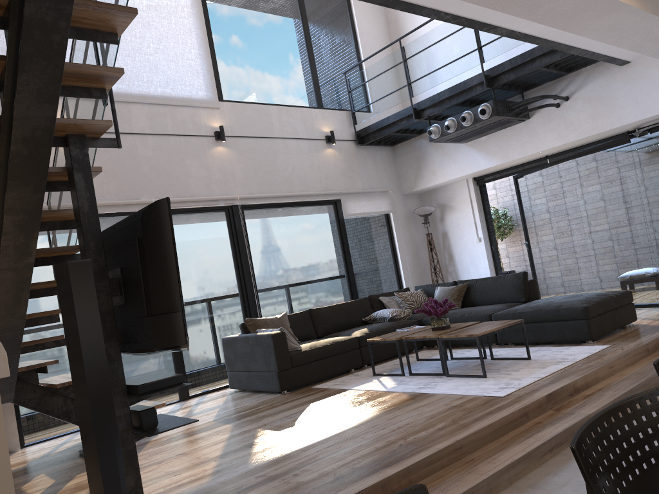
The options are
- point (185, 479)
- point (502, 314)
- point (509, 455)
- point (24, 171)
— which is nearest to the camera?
point (24, 171)

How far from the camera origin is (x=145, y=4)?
634 centimetres

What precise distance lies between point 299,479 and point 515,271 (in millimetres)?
9270

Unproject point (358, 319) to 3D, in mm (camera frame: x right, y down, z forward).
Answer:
(355, 771, 6913)

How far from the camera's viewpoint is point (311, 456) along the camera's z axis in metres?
3.26

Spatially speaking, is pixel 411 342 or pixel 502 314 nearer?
pixel 502 314

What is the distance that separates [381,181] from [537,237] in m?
2.40

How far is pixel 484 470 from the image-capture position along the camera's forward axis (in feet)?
9.35

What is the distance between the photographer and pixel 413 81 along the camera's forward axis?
7.20m

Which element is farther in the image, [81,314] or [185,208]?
[185,208]

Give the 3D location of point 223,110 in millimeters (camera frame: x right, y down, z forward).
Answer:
(-1261, -1734, 6799)

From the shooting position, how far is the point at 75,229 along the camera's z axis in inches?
156

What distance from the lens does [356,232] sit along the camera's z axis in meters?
7.98

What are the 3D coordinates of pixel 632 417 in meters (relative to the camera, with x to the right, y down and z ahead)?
(0.70, 0.38, 1.33)

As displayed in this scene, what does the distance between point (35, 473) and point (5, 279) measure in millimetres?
1627

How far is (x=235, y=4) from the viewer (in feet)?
23.7

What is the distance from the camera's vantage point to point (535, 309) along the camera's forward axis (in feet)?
18.1

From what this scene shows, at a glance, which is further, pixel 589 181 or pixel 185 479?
pixel 589 181

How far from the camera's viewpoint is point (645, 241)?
672 cm

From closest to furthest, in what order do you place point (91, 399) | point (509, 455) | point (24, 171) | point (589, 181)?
1. point (91, 399)
2. point (24, 171)
3. point (509, 455)
4. point (589, 181)

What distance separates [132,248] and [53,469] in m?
2.11

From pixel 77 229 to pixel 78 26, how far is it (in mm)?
1054

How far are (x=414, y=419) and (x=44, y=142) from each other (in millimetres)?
2656
